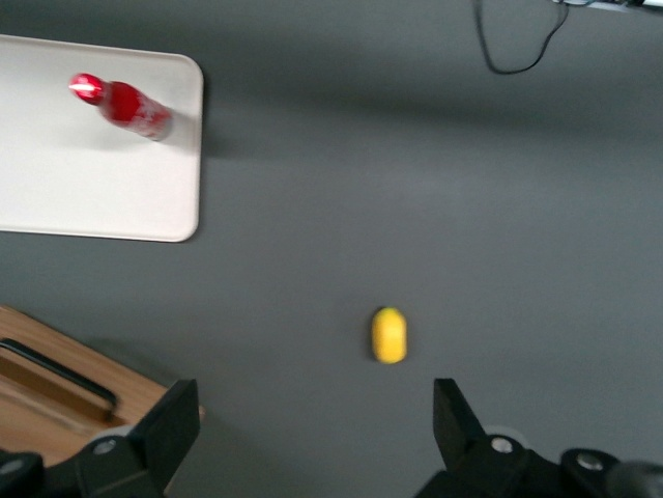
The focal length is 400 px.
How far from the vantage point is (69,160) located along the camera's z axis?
56.9cm

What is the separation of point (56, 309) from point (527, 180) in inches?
29.78

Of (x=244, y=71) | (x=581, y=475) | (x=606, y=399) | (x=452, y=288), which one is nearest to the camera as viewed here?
(x=581, y=475)

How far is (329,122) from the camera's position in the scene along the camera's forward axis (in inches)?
23.59

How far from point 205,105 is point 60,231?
0.924 ft

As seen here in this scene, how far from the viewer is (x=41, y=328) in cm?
58.3

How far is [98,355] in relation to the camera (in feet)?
1.968

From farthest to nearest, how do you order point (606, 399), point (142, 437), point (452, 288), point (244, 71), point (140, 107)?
point (606, 399)
point (452, 288)
point (244, 71)
point (140, 107)
point (142, 437)

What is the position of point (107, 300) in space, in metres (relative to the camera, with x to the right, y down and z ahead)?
(-0.346, 0.077, 0.598)

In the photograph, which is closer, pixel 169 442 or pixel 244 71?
pixel 169 442

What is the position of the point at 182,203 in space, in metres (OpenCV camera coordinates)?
(-0.227, -0.068, 0.591)

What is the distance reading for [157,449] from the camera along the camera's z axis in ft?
0.360

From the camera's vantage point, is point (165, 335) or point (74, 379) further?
point (165, 335)

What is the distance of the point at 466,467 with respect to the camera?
0.086m

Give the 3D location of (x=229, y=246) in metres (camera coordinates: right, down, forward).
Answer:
(-0.162, -0.005, 0.606)

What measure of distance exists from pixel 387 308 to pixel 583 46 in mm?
517

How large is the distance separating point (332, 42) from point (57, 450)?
2.119ft

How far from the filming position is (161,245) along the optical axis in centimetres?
59.6

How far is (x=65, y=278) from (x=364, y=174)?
473 millimetres

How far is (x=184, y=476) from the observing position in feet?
2.104

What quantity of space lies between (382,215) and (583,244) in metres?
0.346

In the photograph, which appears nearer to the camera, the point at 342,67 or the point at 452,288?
the point at 342,67

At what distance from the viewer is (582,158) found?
644mm
